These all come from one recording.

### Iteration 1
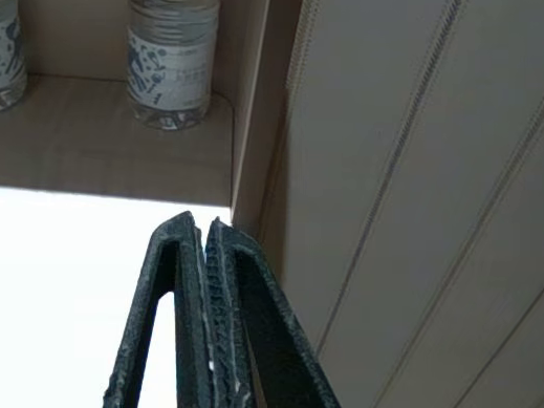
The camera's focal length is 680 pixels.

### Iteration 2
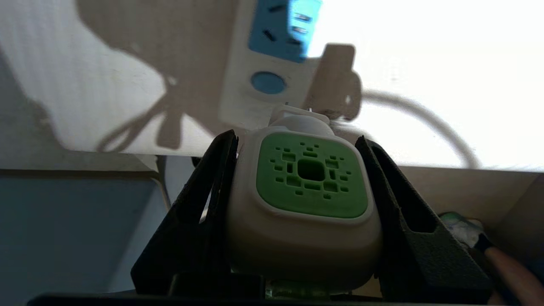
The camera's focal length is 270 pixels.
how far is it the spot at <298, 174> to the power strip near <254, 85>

13.0 cm

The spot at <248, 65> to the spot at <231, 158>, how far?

11.3 cm

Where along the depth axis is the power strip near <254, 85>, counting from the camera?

20.0 cm

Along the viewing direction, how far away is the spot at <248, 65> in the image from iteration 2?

19.1 cm

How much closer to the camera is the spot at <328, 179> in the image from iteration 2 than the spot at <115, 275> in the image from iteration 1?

38.3 cm

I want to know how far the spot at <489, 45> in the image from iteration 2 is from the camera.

19.0 cm

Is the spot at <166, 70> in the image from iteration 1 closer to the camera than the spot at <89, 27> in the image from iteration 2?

no

